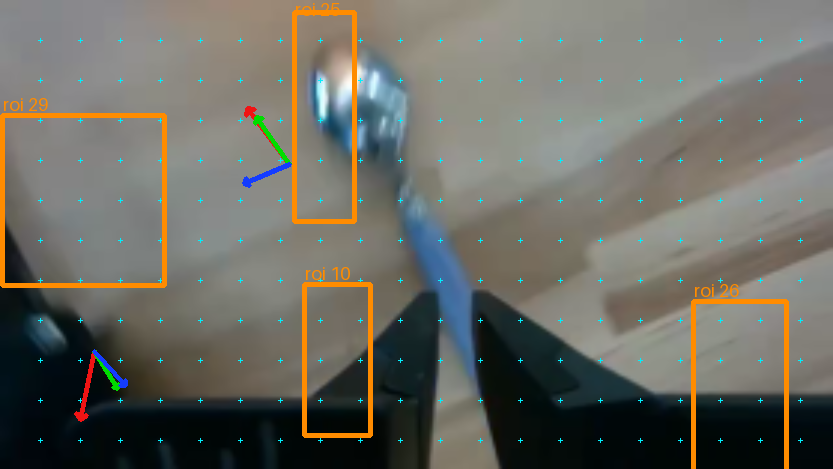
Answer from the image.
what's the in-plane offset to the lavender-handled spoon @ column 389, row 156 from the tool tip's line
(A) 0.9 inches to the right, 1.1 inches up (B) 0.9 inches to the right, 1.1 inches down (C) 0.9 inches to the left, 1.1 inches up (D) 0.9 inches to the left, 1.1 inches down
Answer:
C
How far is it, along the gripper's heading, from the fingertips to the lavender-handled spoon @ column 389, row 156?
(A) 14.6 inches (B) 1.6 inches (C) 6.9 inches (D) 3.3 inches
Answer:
D
